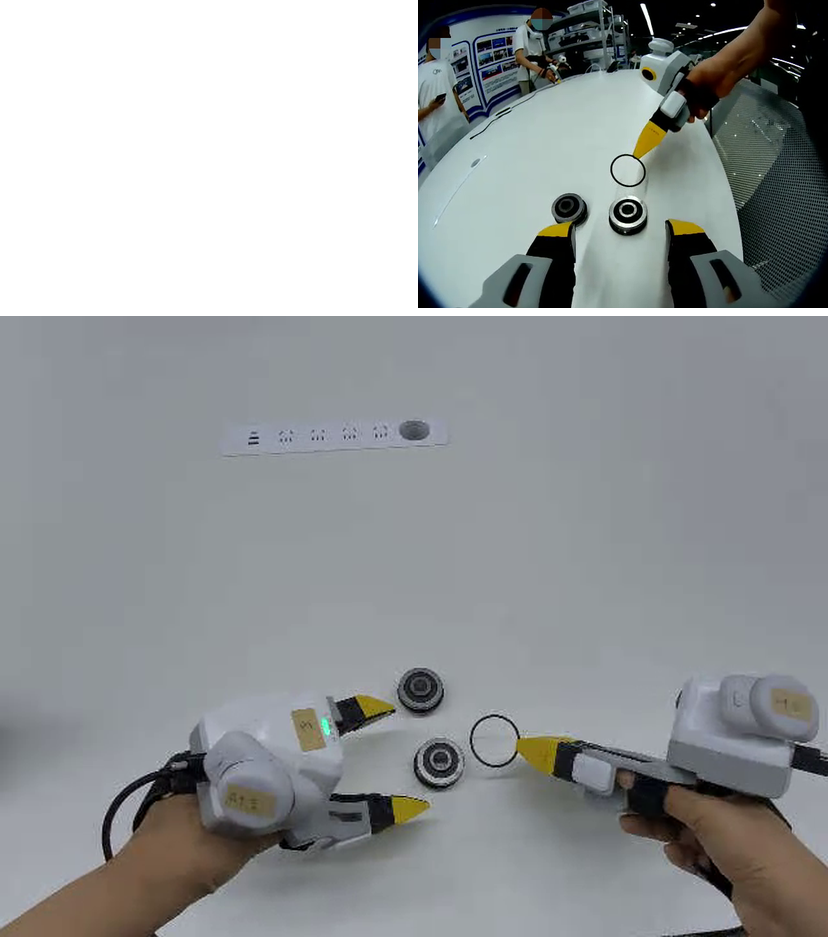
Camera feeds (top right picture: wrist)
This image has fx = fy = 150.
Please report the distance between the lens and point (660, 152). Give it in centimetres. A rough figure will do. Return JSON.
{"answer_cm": 26}
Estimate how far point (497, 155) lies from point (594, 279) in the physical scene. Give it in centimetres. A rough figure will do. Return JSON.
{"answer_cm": 38}
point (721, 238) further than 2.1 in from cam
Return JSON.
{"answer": true}
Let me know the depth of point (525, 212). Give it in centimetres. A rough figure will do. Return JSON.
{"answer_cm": 17}
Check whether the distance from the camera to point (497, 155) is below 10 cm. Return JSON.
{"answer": false}
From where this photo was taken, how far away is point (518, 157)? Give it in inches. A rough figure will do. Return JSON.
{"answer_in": 11}
